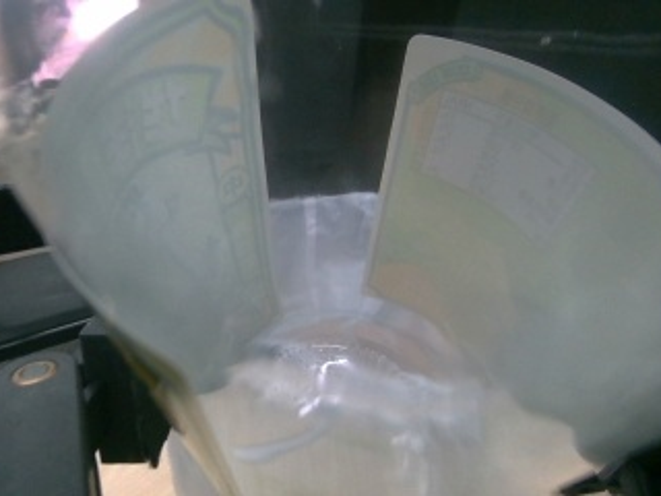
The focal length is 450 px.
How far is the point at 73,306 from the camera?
1.009m

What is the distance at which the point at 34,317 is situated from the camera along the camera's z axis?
961 mm

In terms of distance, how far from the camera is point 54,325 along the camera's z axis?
952 mm

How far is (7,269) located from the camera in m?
1.111
